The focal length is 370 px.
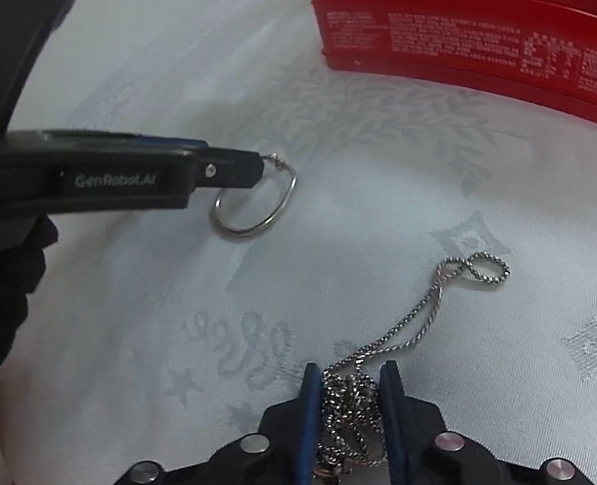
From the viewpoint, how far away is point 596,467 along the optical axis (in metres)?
0.071

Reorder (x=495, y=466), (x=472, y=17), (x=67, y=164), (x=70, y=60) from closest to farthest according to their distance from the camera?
(x=495, y=466) → (x=67, y=164) → (x=472, y=17) → (x=70, y=60)

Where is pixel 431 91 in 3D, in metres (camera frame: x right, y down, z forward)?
(0.078, -0.094, 0.201)

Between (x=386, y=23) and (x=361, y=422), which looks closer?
(x=361, y=422)

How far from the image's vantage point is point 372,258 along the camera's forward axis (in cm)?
14.4

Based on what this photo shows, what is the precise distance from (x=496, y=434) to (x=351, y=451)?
1.85 inches

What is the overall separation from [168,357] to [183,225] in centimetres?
7.3

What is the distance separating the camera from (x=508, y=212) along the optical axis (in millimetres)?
138

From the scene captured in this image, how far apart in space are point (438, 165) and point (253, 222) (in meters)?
0.092

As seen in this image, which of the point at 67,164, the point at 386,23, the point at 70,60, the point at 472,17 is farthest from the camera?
the point at 70,60

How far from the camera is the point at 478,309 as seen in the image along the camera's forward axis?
11.8 cm

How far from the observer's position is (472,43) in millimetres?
172

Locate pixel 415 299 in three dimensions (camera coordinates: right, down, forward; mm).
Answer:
(43, 21, 128)

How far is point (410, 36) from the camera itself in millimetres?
192

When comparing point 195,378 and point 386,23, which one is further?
point 386,23

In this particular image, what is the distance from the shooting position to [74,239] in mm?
222

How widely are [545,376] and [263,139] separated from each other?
188 millimetres

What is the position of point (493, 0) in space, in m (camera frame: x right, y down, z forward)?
(0.096, -0.133, 0.144)

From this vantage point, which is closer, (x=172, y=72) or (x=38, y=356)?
(x=38, y=356)

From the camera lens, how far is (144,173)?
0.106m

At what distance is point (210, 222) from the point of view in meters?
0.183

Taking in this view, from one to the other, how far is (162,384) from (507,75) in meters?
0.239

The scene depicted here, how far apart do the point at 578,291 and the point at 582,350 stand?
2.4 cm
